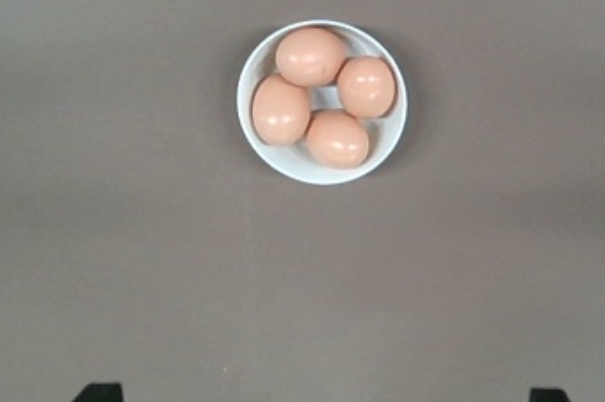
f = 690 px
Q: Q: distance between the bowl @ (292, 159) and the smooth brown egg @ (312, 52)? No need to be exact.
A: distance from the bowl @ (292, 159) to the smooth brown egg @ (312, 52) is roughly 8 cm
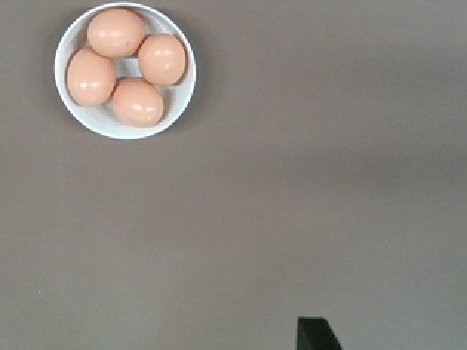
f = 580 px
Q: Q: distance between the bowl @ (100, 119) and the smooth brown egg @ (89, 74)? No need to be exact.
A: distance from the bowl @ (100, 119) to the smooth brown egg @ (89, 74) is roughly 4 cm
